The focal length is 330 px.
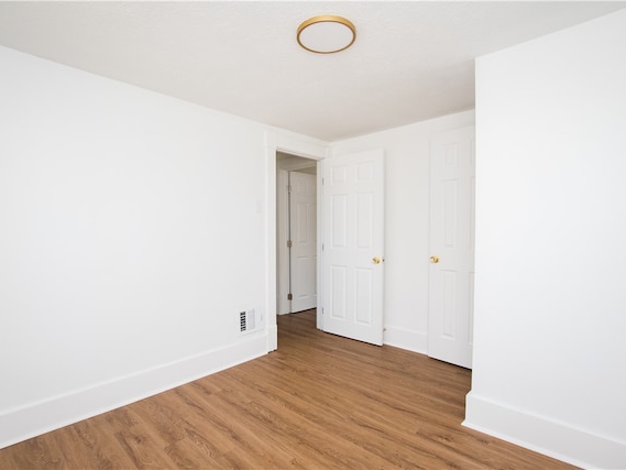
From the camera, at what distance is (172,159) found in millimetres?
2680

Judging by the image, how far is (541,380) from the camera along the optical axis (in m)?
1.94

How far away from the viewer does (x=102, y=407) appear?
2.28m

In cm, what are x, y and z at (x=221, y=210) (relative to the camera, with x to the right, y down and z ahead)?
(-84, -22, 303)

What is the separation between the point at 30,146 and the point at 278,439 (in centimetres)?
236

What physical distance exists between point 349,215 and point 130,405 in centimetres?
270

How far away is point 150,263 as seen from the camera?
257 centimetres

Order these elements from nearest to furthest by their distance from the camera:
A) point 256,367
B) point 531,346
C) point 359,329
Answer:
point 531,346 < point 256,367 < point 359,329

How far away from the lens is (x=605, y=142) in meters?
1.74

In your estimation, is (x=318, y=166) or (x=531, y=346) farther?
(x=318, y=166)

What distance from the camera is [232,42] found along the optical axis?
1.89 metres

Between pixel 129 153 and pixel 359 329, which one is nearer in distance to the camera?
pixel 129 153

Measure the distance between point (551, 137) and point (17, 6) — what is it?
2.82 meters

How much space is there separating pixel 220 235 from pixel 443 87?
222cm

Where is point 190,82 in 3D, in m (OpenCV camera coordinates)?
(-0.90, -1.12, 2.41)

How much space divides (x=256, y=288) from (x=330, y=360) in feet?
3.30

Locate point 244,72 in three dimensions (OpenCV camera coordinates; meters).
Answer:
(-0.47, -1.11, 2.26)

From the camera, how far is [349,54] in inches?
80.6

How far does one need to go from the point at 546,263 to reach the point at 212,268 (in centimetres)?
247

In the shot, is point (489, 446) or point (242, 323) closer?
point (489, 446)

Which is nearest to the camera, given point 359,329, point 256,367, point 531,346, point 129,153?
point 531,346

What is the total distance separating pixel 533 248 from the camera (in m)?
1.94

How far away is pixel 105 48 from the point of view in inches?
76.5
